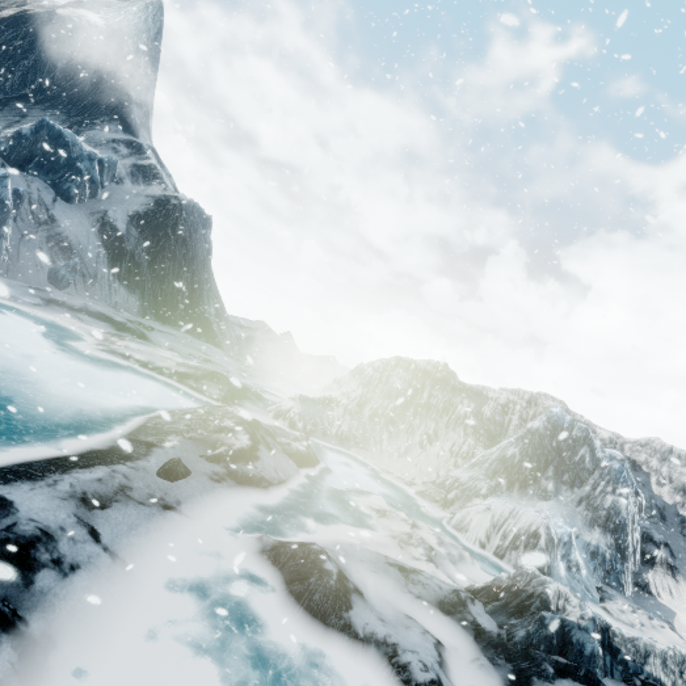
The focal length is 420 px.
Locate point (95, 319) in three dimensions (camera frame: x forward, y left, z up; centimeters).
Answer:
(2066, 1168, 105)

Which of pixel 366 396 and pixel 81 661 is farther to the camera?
pixel 366 396

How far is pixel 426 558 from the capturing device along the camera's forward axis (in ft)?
27.0

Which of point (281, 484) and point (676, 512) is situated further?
point (676, 512)

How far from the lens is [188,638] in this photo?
14.3 ft

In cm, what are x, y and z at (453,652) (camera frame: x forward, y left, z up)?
(564, -155, -434)

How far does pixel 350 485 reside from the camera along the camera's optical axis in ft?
41.6

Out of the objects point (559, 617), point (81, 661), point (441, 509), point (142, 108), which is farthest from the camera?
point (142, 108)

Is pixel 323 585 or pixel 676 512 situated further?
pixel 676 512

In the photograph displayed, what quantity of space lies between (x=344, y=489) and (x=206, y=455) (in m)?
4.75

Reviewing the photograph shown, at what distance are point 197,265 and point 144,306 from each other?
7.45 meters

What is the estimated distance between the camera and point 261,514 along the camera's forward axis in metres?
7.88

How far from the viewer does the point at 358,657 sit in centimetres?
483

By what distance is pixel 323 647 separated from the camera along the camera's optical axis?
483 centimetres

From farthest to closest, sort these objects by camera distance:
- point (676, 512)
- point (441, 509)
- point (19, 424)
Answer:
point (676, 512) > point (441, 509) > point (19, 424)

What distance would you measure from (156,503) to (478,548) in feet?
27.8

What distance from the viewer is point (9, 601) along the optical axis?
3604 mm

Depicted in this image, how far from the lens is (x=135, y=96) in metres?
45.6

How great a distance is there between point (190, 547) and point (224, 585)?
29.2 inches

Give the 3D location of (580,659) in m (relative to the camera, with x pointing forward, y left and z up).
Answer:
(5.57, -3.35, -4.46)

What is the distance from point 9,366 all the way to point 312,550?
9302 millimetres

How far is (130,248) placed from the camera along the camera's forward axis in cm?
3161

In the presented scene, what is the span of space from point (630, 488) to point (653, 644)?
1097cm
